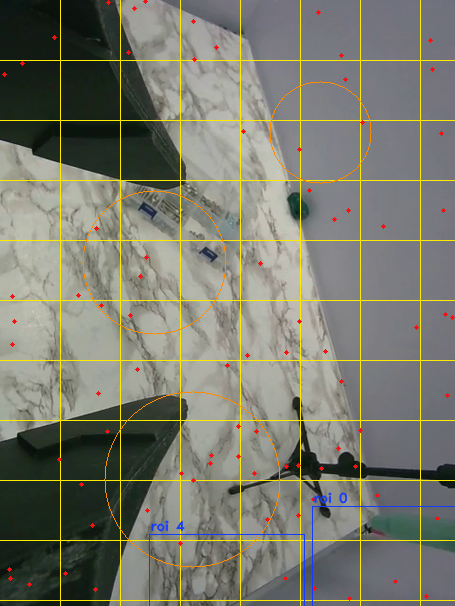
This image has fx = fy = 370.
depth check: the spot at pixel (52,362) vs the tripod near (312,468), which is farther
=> Seen from the camera, of the spot at pixel (52,362) and the tripod near (312,468) the further one is the tripod near (312,468).
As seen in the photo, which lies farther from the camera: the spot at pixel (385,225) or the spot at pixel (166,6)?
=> Of the spot at pixel (385,225) and the spot at pixel (166,6), the camera is farther from the spot at pixel (166,6).
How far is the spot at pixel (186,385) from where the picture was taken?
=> The depth of the spot at pixel (186,385) is 556 millimetres.
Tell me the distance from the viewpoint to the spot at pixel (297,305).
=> The camera sees the spot at pixel (297,305) at a depth of 734 millimetres.
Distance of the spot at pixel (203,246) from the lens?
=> From the look of it, the spot at pixel (203,246) is 646 millimetres from the camera.
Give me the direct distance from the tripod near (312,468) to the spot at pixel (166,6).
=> The real-world distance between the tripod near (312,468) and the spot at pixel (166,6) is approximately 949 millimetres.
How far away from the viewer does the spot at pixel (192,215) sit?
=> The spot at pixel (192,215) has a depth from the camera of 653 millimetres.
